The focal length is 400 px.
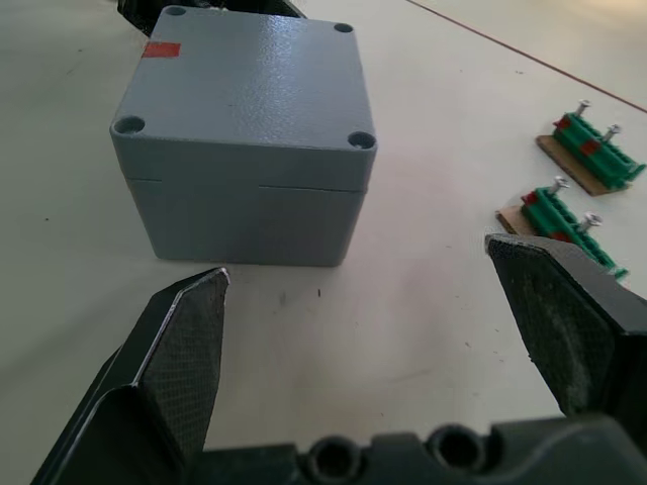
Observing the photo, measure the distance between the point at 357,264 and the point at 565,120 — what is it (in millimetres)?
151

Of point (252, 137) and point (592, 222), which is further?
point (592, 222)

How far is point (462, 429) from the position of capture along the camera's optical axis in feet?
0.183

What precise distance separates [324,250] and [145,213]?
0.193 ft

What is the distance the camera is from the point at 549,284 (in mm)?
76

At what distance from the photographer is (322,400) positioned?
0.121 meters

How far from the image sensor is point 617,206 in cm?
19.6

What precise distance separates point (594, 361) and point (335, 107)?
0.090m

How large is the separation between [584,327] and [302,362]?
3.30 inches

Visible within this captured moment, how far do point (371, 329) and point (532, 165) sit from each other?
0.139 m

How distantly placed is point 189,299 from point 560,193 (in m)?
0.190

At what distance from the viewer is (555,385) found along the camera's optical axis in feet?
0.252

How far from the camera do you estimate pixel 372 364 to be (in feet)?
0.431

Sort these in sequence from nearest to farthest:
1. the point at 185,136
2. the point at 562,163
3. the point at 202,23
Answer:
the point at 185,136, the point at 202,23, the point at 562,163

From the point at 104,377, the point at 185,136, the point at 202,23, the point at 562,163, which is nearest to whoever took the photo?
the point at 104,377

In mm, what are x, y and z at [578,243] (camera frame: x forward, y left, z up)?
(150, -98, 0)

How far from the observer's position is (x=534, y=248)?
0.082 m

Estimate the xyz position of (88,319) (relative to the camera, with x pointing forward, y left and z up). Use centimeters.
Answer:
(12.2, 7.5, -2.4)

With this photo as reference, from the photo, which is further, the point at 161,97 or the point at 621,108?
the point at 621,108

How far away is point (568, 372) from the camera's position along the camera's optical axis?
0.071 metres

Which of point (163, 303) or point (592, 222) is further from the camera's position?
point (592, 222)

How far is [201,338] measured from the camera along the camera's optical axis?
8.2 centimetres

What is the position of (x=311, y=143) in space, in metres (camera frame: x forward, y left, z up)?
(0.104, 0.004, 0.026)
